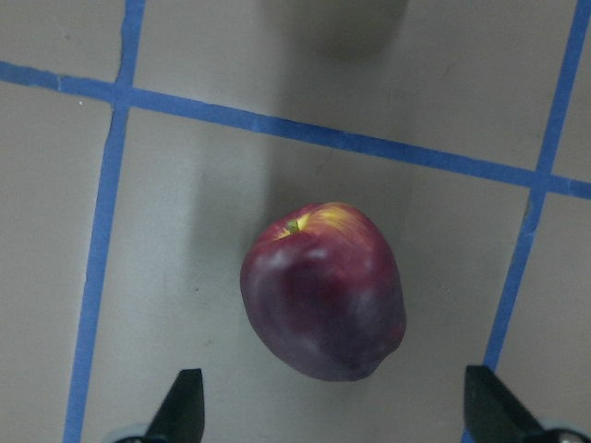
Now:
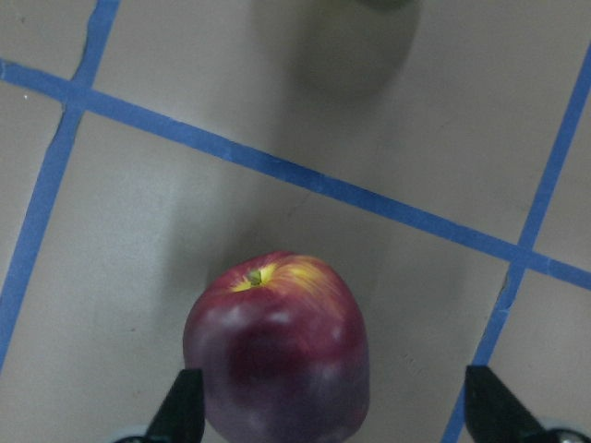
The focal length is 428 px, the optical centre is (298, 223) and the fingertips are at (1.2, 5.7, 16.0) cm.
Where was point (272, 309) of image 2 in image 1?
[310, 248]
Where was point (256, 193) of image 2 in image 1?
[285, 156]
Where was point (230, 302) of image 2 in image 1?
[274, 247]
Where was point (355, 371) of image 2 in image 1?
[389, 292]
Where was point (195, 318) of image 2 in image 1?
[247, 265]
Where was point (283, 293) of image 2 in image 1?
[318, 234]
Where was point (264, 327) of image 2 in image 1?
[305, 264]
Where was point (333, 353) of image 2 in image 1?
[367, 278]
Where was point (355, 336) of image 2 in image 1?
[385, 263]
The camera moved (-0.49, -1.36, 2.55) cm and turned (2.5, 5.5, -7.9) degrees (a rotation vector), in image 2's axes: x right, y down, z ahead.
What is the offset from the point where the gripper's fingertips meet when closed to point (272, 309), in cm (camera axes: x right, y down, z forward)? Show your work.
Same point in image 1: (310, 248)
Lens distortion: small
Without the rotation = (310, 248) rotated by (-2.5, -5.5, 7.9) degrees = (264, 265)
Shift in y = 265 - 309 = -44 px
Pixels from centre = 265 - 223 = 42 px
Depth = (focal length * move down - pixels from centre * move ahead) / shift = (428 * (-1.36) - 42 * 2.55) / (-44) = (-582.08 - 107.1) / (-44) = -689.18 / (-44) = 15.7 cm
Right of the camera = (x - centre x) * depth / focal length = (272 - 298) * 15.7 / 428 = -1.0 cm
Down from the camera = (y - centre y) * depth / focal length = (309 - 223) * 15.7 / 428 = 3.2 cm
From the fingertips = (right, down, depth) - fingertips = (-1.0, 3.2, 15.7) - (1.2, 5.7, 16.0) = (-2.2, -2.5, -0.3) cm
Between the fingers? no
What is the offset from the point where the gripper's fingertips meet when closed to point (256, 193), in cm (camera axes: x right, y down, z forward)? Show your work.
Same point in image 1: (285, 156)
Lens distortion: small
Without the rotation = (285, 156) rotated by (-2.5, -5.5, 7.9) degrees = (252, 171)
Shift in y = 171 - 193 = -22 px
Pixels from centre = 171 - 223 = -52 px
Depth = (focal length * move down - pixels from centre * move ahead) / shift = (428 * (-1.36) - (-52) * 2.55) / (-22) = (-582.08 - (-132.6)) / (-22) = -449.48 / (-22) = 20.4 cm
Right of the camera = (x - centre x) * depth / focal length = (256 - 298) * 20.4 / 428 = -2.0 cm
Down from the camera = (y - centre y) * depth / focal length = (193 - 223) * 20.4 / 428 = -1.4 cm
From the fingertips = (right, down, depth) - fingertips = (-2.0, -1.4, 20.4) - (1.2, 5.7, 16.0) = (-3.2, -7.1, 4.4) cm
Between the fingers? no
